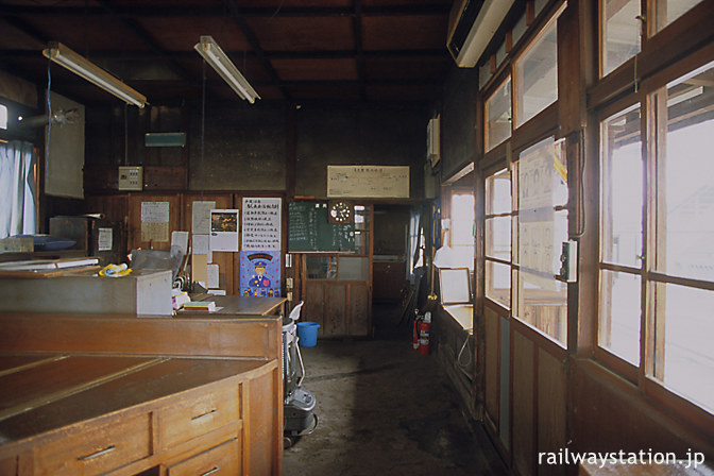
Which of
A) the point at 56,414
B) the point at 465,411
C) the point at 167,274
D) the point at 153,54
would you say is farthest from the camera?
the point at 153,54

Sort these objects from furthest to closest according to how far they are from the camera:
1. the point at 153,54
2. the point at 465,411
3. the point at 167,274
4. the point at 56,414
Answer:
the point at 153,54 > the point at 465,411 > the point at 167,274 > the point at 56,414

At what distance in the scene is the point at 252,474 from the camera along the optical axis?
183cm

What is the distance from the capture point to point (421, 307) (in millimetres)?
5805

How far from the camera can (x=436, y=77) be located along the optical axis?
4617 mm

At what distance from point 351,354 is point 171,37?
4.54 metres

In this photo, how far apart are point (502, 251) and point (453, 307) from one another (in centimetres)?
170

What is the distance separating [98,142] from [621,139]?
6.85 meters

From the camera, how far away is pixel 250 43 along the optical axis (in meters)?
3.84

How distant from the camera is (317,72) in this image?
4625 millimetres

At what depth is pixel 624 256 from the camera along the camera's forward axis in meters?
1.44

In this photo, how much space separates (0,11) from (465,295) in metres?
5.86

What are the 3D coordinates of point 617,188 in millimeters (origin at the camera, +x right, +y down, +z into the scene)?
(1137, -215, 1506)

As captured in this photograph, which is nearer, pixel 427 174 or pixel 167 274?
pixel 167 274

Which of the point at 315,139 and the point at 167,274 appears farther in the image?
the point at 315,139

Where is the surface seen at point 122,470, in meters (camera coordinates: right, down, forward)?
(-0.91, 0.90, 1.34)

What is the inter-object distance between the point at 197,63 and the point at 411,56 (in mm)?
2712

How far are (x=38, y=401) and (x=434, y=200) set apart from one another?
15.3 ft

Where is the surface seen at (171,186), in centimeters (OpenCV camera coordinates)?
(-299, -83, 557)

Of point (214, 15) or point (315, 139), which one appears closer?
point (214, 15)

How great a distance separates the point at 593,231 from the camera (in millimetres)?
1568

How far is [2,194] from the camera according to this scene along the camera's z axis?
4371 mm

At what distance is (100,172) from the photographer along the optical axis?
5590mm
